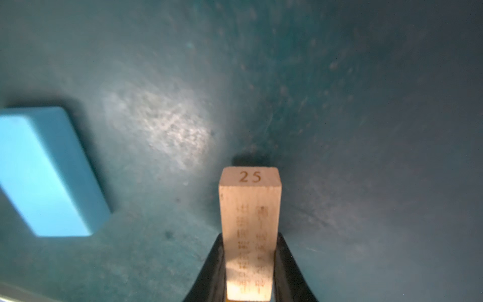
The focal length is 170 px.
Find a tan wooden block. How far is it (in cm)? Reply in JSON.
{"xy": [250, 186], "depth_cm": 6.7}
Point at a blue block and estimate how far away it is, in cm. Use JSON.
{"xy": [49, 185], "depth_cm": 7.4}
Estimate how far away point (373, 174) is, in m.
0.09
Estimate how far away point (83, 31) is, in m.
0.06
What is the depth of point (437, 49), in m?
0.06
